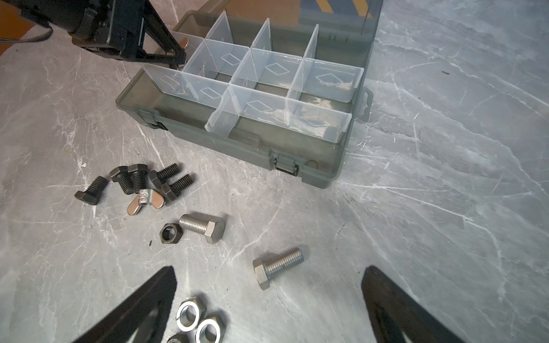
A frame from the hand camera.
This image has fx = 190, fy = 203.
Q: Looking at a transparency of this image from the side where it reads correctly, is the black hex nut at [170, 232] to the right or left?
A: Left.
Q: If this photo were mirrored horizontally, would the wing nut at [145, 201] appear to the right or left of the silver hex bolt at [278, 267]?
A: Right.
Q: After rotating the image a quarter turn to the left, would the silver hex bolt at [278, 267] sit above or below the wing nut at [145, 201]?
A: Above.
